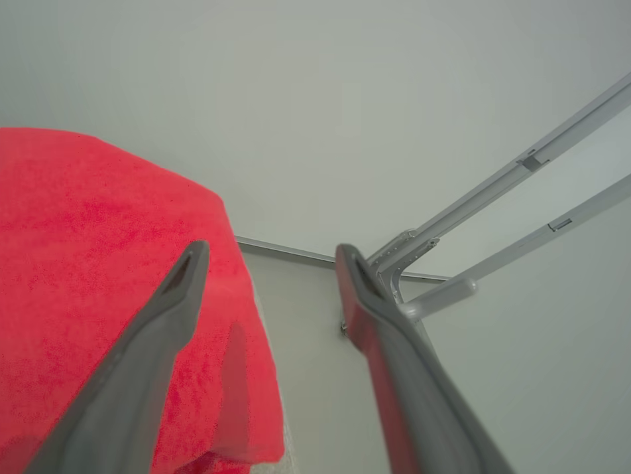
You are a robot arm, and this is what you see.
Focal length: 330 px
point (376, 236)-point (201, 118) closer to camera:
Point (201, 118)
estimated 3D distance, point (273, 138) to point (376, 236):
40.4 centimeters
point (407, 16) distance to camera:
39.9 centimeters
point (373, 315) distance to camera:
7.9 centimeters
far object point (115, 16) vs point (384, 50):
Point (384, 50)
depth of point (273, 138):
50.7 centimeters
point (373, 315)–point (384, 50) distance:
44.8 centimeters
